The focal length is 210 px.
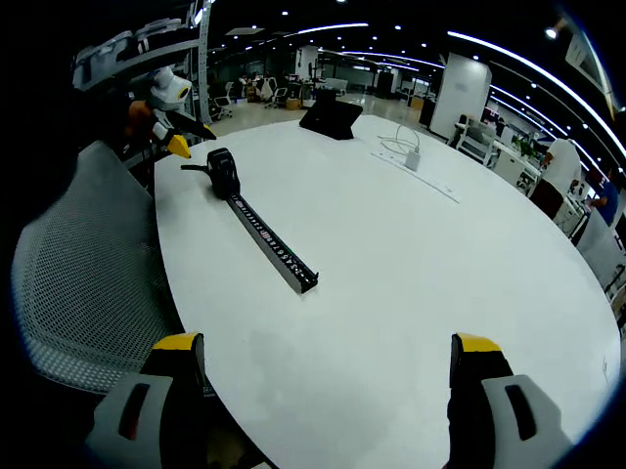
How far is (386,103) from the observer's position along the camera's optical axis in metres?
4.911

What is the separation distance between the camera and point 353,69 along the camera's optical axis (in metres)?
4.623

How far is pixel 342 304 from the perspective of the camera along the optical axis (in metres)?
0.238

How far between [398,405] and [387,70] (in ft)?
23.517

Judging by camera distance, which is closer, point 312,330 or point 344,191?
point 312,330

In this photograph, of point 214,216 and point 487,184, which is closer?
point 214,216

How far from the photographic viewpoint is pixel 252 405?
0.146m

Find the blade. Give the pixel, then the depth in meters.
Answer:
(275,249), 0.270 meters

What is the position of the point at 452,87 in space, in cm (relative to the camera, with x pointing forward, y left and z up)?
(345.5, -337.9, 395.0)

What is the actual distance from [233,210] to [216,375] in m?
0.266

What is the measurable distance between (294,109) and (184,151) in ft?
15.563

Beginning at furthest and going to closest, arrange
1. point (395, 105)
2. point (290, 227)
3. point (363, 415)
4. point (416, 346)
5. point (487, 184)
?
1. point (395, 105)
2. point (487, 184)
3. point (290, 227)
4. point (416, 346)
5. point (363, 415)

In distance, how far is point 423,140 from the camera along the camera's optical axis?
81.4 centimetres

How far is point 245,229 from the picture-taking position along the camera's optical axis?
31.0 centimetres

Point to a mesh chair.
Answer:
(89, 294)

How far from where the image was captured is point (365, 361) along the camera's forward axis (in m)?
0.191

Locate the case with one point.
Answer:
(222,169)

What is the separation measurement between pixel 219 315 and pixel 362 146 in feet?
2.036

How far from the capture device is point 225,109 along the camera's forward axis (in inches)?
134.62

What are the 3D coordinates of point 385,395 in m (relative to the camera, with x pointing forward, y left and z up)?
(0.163, -0.066, -0.160)
